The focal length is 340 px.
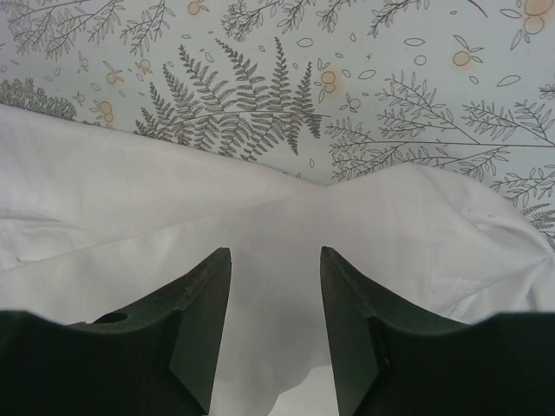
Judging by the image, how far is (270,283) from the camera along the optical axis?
247 mm

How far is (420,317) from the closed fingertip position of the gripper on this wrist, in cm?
8.2

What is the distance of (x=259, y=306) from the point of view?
0.253 meters

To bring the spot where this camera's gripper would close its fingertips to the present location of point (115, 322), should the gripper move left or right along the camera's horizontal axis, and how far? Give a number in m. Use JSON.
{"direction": "left", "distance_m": 0.032}

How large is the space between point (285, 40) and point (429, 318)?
20.3 centimetres

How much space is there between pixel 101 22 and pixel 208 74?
0.316 feet

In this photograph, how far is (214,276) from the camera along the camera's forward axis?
0.111 meters

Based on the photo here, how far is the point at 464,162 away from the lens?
0.698ft

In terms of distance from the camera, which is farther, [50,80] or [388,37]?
[50,80]

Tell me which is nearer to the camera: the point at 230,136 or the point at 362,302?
the point at 362,302

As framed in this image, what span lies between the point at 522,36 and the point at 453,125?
5.6 centimetres

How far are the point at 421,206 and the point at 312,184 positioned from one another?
0.241 feet

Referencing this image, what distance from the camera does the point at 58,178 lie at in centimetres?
30.3

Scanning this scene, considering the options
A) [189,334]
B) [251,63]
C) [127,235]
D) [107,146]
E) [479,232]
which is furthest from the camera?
[127,235]

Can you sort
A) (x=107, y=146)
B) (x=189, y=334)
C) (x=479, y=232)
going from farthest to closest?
(x=107, y=146) > (x=479, y=232) > (x=189, y=334)

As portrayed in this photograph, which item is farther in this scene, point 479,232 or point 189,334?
point 479,232

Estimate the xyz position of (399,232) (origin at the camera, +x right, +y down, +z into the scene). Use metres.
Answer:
(0.075, 0.013, 0.211)

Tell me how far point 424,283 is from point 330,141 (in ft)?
0.358

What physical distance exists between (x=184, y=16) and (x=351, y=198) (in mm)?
173

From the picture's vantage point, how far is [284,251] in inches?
9.52

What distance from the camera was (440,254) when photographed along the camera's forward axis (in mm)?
204

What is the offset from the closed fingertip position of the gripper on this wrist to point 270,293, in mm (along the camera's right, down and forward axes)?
(-4, 40, 99)

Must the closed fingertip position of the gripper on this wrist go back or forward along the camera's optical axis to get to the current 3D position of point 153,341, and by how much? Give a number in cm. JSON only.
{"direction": "back", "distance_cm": 8.9}

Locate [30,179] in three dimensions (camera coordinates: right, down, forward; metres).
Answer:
(-0.226, -0.029, 0.308)

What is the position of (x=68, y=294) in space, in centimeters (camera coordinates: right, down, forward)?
(-18.2, 7.2, 29.3)

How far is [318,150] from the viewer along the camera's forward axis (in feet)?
0.777

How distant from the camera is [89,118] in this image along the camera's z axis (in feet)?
0.931
